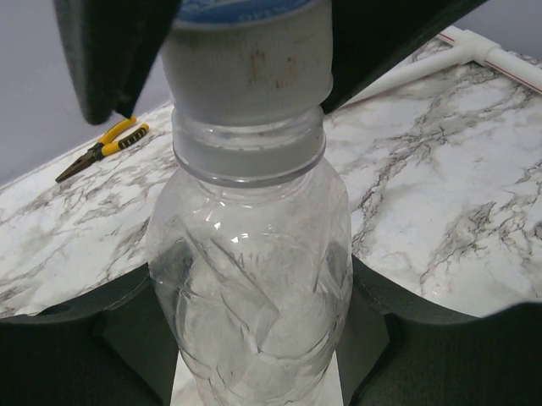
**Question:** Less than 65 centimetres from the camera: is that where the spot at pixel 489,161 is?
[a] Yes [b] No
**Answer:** [a]

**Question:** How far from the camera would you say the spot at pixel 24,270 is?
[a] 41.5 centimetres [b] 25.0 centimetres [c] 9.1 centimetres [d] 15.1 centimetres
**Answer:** [a]

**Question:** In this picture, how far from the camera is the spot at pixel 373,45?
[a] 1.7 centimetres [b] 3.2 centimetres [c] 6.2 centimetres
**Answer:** [c]

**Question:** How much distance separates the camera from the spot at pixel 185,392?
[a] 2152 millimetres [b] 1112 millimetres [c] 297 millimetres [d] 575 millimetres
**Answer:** [c]

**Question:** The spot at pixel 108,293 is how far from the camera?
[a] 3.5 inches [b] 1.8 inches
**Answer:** [a]

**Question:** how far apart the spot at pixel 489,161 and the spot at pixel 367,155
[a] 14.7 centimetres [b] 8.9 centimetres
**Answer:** [a]

